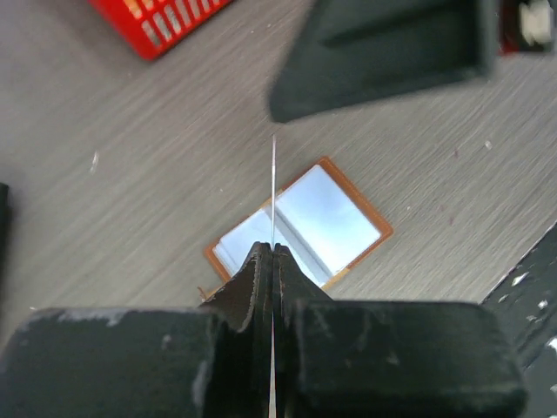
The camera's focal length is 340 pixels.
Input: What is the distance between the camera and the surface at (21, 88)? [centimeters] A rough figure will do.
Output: Approximately 40 cm.
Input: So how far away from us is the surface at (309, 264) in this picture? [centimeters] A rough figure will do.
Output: Approximately 32 cm.
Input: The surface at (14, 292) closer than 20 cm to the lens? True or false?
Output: False.
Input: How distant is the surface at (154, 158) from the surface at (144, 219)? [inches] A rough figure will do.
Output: Approximately 3 in.
